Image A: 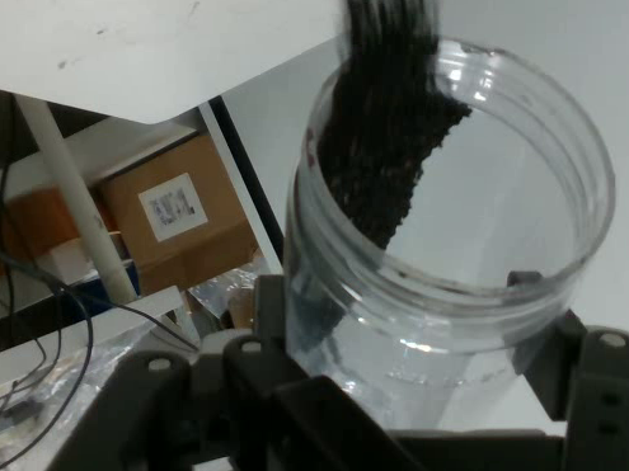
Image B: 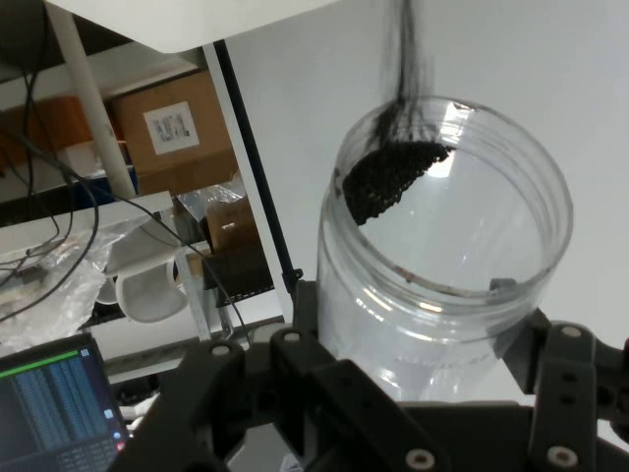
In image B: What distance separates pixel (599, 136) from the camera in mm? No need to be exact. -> approximately 1012mm
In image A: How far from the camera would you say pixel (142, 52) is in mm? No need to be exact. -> approximately 582mm
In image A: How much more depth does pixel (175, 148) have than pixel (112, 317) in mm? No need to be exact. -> approximately 331mm
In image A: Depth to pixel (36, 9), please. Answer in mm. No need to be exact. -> approximately 437mm
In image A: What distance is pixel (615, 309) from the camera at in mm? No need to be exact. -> approximately 1052mm
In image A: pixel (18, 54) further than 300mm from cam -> yes
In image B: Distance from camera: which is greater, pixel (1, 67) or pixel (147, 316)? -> pixel (147, 316)
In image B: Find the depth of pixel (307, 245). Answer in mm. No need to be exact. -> approximately 1176mm
